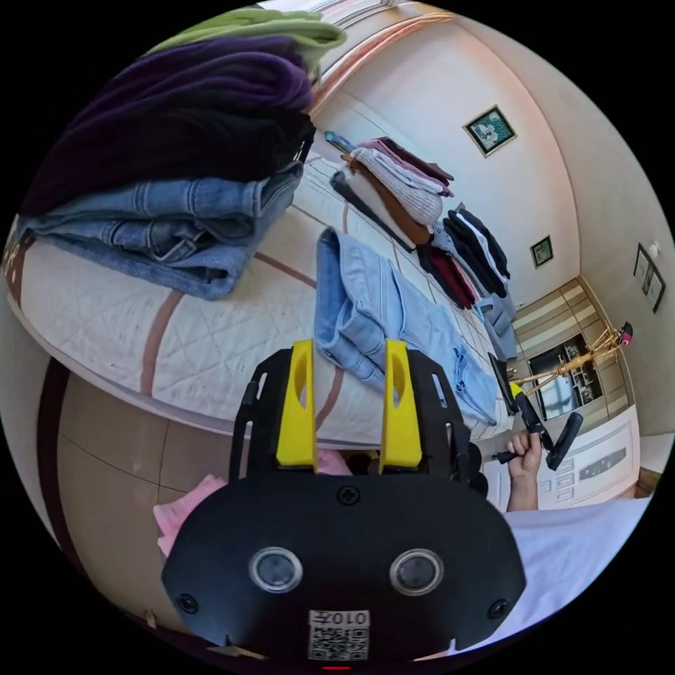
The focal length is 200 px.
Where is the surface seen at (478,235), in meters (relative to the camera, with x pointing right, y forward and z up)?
(0.623, 0.672, 0.487)

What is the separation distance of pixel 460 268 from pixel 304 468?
108.1 centimetres

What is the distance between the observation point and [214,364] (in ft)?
0.68

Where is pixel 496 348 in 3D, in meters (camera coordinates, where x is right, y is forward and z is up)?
(3.110, 3.169, -0.083)

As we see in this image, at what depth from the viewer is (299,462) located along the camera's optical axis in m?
0.06

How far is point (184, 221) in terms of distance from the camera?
14.9 centimetres

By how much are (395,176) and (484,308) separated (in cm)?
273.1

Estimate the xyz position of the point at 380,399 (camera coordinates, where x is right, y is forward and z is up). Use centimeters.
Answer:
(7.6, 35.5, -10.3)

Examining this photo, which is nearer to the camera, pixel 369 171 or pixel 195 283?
pixel 195 283

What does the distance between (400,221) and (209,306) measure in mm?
785

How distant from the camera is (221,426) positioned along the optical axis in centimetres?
25.0

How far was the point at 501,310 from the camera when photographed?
3362 millimetres

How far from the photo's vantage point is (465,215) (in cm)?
77.4

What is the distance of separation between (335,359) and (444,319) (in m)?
0.46

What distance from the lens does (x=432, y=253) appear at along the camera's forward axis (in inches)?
34.86

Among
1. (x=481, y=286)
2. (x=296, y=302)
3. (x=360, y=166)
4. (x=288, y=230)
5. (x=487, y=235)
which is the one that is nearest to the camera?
(x=296, y=302)

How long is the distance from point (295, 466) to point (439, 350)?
522 millimetres

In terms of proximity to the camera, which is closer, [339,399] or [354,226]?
[339,399]

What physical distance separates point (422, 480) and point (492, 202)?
3898mm

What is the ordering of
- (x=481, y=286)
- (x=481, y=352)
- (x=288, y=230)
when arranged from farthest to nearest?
(x=481, y=352) > (x=481, y=286) > (x=288, y=230)

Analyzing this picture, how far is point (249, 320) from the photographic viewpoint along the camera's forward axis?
0.24 m

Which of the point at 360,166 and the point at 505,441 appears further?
the point at 505,441

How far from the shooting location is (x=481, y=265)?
2.518 feet
